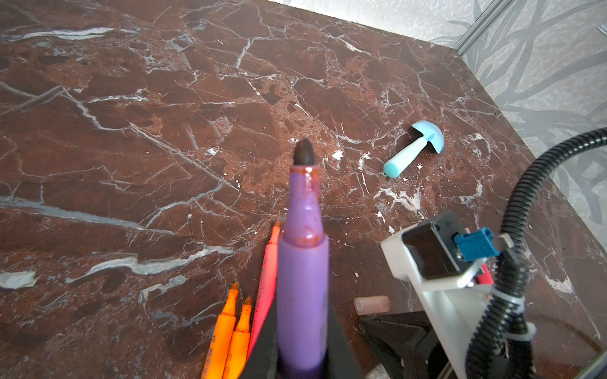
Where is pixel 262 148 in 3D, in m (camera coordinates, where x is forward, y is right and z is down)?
(0.281, -0.053, -0.050)

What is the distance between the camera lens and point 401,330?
0.17 metres

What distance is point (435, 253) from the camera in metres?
0.13

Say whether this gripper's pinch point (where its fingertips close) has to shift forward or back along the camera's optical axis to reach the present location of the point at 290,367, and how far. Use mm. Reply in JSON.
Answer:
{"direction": "back", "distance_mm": 33}

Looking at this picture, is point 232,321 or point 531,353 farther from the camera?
point 232,321

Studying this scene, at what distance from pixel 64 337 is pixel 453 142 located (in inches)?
23.25

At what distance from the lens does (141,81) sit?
0.27 m

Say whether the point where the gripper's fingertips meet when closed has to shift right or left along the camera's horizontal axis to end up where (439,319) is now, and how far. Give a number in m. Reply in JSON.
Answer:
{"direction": "right", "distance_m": 0.084}

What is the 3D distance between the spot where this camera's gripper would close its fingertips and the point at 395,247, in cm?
8.6

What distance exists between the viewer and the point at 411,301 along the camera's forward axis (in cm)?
25.3

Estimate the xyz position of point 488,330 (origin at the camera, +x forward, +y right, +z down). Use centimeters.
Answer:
(10.9, 9.5, 6.8)

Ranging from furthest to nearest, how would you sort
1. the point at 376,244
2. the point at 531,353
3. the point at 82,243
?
the point at 376,244, the point at 82,243, the point at 531,353

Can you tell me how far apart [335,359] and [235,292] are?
0.15 metres

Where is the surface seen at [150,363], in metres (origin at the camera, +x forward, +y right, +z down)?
(0.163, -0.117, 0.126)

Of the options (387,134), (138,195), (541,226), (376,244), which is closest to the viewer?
(138,195)

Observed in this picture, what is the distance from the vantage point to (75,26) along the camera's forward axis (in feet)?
0.90

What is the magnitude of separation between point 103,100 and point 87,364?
0.24 m

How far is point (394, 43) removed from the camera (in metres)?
0.55

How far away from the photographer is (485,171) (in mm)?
427

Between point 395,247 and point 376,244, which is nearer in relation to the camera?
point 395,247

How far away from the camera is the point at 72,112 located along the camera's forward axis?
22.6 centimetres

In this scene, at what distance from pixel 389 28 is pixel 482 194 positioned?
492mm

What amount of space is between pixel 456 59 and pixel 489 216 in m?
0.51

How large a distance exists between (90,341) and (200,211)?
4.66 inches

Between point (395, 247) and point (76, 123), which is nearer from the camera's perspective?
point (395, 247)

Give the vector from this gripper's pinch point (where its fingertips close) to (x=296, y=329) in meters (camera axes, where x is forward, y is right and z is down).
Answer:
(-0.036, -0.001, -0.015)

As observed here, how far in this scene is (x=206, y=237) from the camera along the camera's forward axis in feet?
0.70
